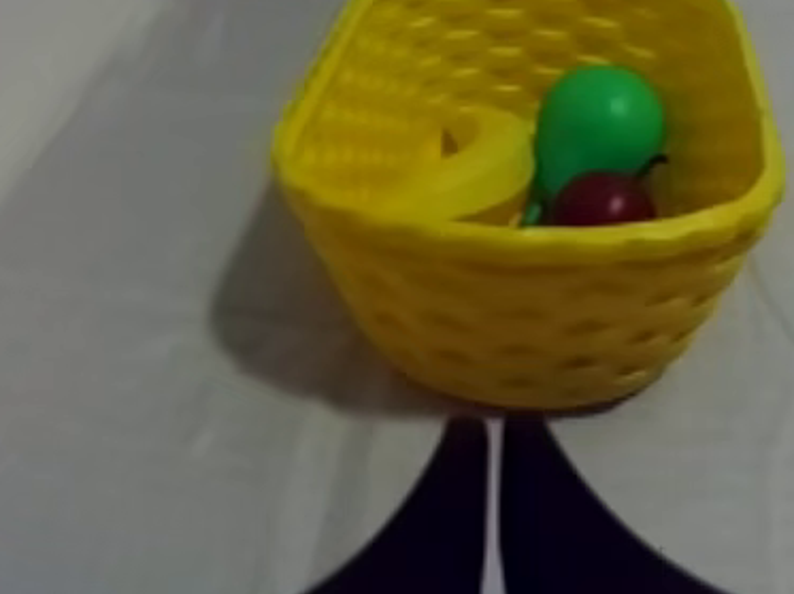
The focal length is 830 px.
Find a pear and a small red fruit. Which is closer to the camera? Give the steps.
Pear: pixel (597, 122), depth ≈ 39.9 cm
Small red fruit: pixel (605, 201), depth ≈ 36.2 cm
Compare the depths: 36.2 < 39.9
Closer: small red fruit
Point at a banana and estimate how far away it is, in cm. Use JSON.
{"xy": [475, 169], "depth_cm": 39.8}
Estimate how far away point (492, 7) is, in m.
0.45
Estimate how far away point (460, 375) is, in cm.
31.7
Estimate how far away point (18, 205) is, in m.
0.46
